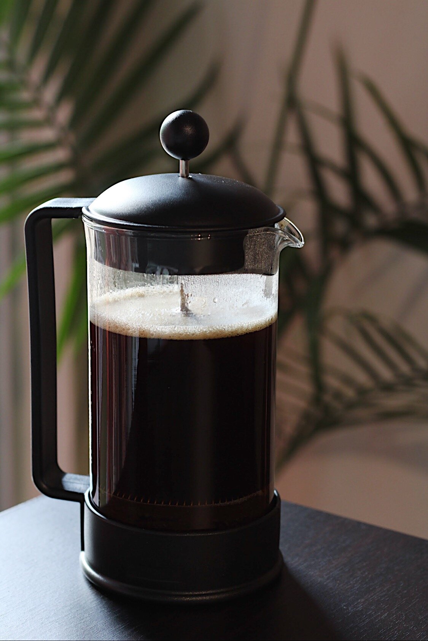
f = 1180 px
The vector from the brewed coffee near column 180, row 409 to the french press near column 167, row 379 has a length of 0.017 m.
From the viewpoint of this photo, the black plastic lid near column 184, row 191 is 0.572 m away.
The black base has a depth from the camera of 0.594 m.
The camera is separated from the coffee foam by 0.576 m.
